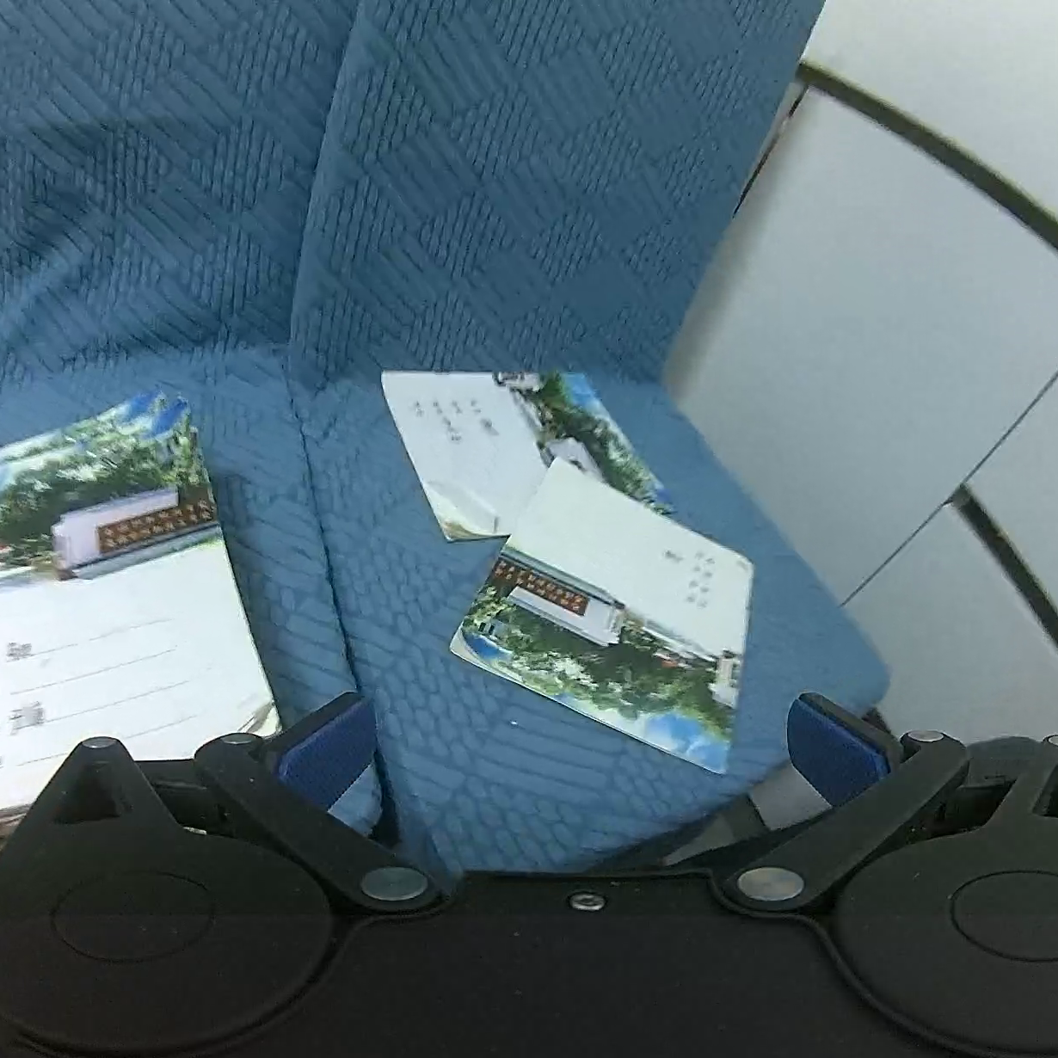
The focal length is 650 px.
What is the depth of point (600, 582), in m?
0.44
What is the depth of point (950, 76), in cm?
39.3
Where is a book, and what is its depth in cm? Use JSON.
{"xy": [614, 611], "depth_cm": 42.3}
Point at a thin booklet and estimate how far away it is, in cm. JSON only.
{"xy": [70, 580], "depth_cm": 23.3}
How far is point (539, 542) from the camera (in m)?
0.44
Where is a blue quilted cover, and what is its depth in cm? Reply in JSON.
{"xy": [242, 207], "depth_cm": 37.4}
